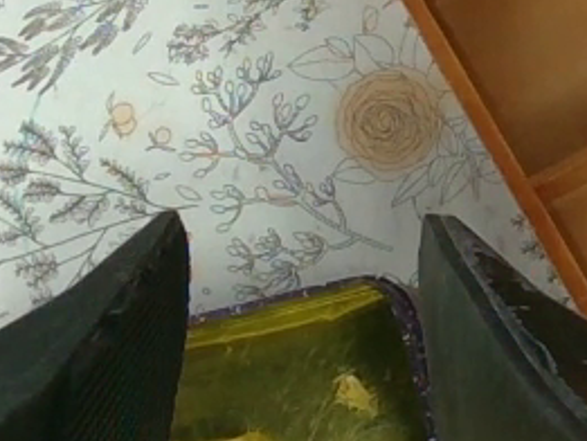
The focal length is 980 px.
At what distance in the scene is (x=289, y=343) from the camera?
351 mm

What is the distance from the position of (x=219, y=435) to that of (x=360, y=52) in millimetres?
148

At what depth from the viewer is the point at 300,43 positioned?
1.206ft

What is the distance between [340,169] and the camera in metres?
0.36

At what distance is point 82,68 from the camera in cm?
39.5

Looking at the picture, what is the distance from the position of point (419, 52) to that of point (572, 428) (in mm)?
294

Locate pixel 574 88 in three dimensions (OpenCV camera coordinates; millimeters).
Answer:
(97, -45, 331)

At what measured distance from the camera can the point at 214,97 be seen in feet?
1.23

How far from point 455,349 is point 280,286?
0.813 feet

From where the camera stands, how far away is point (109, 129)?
38.9 cm

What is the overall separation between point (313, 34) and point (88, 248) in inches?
4.76

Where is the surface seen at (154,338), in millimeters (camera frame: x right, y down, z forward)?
(-16, 13, 115)

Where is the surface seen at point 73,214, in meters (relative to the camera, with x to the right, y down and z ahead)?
(-0.087, -0.003, 0.389)

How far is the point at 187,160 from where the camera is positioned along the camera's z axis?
0.38 metres

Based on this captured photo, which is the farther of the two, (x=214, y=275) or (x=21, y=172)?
(x=21, y=172)

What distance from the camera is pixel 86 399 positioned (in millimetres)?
86

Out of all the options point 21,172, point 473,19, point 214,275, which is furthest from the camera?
point 21,172

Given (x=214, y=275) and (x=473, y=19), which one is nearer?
(x=473, y=19)

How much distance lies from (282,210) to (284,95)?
44 millimetres

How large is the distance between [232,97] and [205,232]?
0.173ft

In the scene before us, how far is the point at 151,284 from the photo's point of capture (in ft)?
0.39

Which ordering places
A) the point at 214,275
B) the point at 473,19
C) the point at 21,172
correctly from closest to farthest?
the point at 473,19 → the point at 214,275 → the point at 21,172
